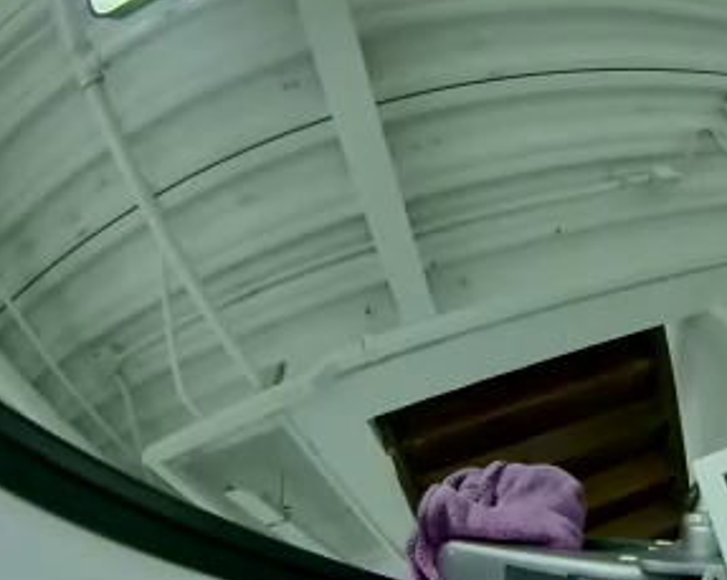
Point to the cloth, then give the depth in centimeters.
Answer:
(500, 515), 13.5 centimeters

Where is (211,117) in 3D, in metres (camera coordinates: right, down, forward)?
(-0.430, -0.485, 1.143)

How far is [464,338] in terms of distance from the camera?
1.16 meters

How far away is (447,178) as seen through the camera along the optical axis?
1214 mm

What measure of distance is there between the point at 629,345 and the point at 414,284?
98.2cm

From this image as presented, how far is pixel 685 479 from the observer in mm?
1130

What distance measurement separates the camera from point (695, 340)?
1.22 m

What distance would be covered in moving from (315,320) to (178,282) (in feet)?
1.51

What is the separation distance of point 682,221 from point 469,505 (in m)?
1.66

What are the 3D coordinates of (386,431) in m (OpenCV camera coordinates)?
(0.067, 0.517, 1.382)

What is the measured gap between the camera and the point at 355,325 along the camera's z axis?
142.3 centimetres

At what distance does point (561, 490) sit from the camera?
5.61 inches

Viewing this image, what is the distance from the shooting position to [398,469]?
4.457 ft

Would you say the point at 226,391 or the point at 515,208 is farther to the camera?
the point at 226,391

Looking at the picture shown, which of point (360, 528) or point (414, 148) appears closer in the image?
point (414, 148)

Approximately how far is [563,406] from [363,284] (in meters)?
0.90

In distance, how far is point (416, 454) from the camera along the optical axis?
1.40 metres
